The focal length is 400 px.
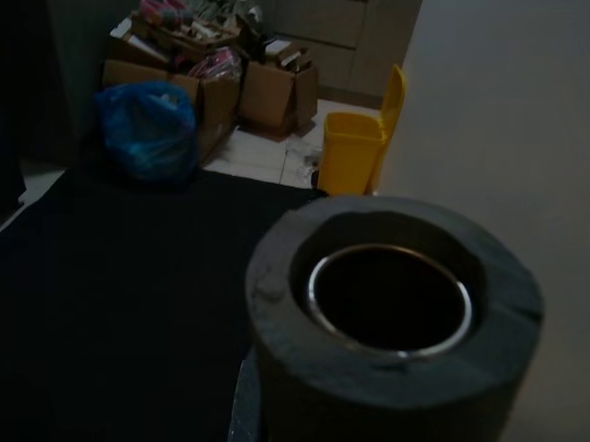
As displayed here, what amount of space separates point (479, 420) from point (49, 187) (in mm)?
1323

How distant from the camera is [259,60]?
5.205 ft

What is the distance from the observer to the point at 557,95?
0.48m

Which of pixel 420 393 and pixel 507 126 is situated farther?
pixel 507 126

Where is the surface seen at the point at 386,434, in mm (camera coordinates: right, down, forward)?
(15, 34, 64)

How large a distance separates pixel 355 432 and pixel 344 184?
49.76 inches

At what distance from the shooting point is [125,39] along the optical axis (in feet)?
4.06

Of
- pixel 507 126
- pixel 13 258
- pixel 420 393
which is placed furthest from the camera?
pixel 13 258

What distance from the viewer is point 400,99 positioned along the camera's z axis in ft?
3.80

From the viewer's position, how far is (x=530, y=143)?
1.693 feet

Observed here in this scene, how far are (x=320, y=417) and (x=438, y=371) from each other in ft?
0.07

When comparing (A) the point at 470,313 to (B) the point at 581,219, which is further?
(B) the point at 581,219

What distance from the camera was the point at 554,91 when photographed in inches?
19.10

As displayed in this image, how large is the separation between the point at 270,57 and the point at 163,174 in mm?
673

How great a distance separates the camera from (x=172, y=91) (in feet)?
3.94

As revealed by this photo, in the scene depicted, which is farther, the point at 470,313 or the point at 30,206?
the point at 30,206

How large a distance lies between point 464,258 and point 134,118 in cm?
126.2

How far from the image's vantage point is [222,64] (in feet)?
4.32

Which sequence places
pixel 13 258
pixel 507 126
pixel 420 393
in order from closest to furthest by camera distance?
pixel 420 393
pixel 507 126
pixel 13 258

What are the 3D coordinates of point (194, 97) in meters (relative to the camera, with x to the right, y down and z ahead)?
(-0.312, -0.385, 1.232)

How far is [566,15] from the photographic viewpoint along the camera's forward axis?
0.49m

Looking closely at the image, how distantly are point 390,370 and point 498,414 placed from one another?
0.74 inches

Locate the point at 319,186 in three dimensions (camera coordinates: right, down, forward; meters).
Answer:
(0.082, -0.117, 1.340)
